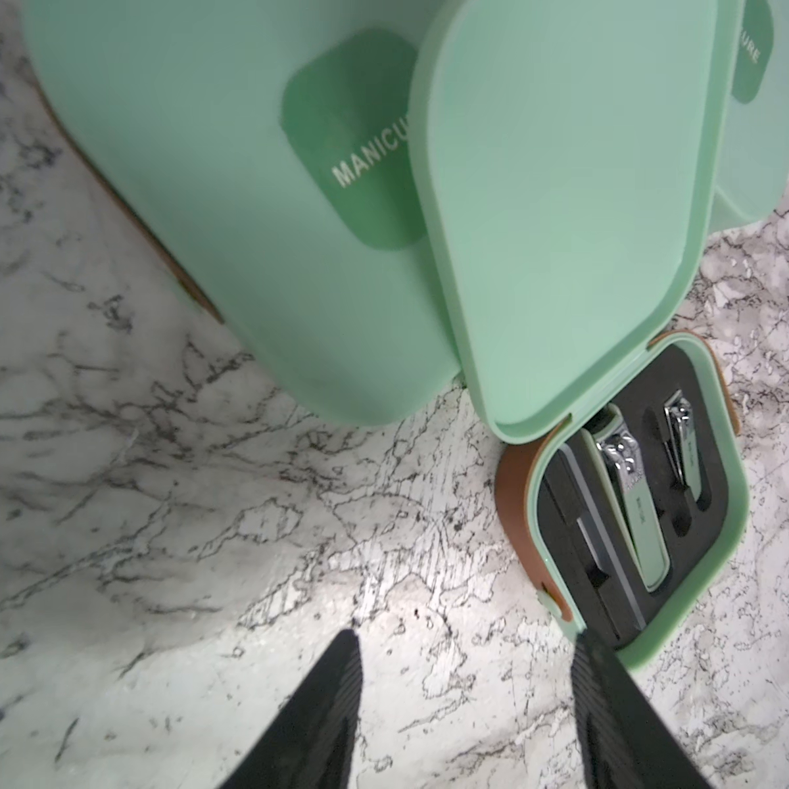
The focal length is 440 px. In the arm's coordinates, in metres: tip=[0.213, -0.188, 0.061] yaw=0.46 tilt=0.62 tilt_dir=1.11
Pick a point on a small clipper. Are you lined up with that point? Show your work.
Small clipper: at (684, 448)
Spot straight below the gripper: (377, 557)
Gap right in the picture ~ 0.128 m
Gap up in the picture ~ 0.021 m
Picture right, in the arm's axes = (cos(yaw), sin(yaw)) = (cos(0.46), sin(0.46)) = (0.896, 0.444)
Picture up, in the arm's axes = (-sin(yaw), cos(yaw)) = (-0.444, 0.896)
Move = gap right * picture right + gap up * picture up = 0.128 * (0.896, 0.444) + 0.021 * (-0.444, 0.896) = (0.105, 0.076) m
New position = tip + move = (0.213, -0.188) + (0.105, 0.076) = (0.318, -0.112) m
Length of the move = sqrt(0.105**2 + 0.076**2) = 0.130 m
Lined up (within 0.02 m)? 0.130 >= 0.02, so no
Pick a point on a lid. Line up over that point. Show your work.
Lid: at (570, 108)
Spot straight below the gripper: (377, 557)
Gap right in the picture ~ 0.028 m
Gap up in the picture ~ 0.108 m
Picture right, in the arm's axes = (cos(yaw), sin(yaw)) = (cos(0.46), sin(0.46)) = (0.896, 0.444)
Picture up, in the arm's axes = (-sin(yaw), cos(yaw)) = (-0.444, 0.896)
Move = gap right * picture right + gap up * picture up = 0.028 * (0.896, 0.444) + 0.108 * (-0.444, 0.896) = (-0.023, 0.109) m
New position = tip + move = (0.213, -0.188) + (-0.023, 0.109) = (0.190, -0.079) m
Length of the move = sqrt((-0.023)**2 + 0.109**2) = 0.111 m
Lined up to begin with (within 0.02 m)? 0.111 >= 0.02, so no
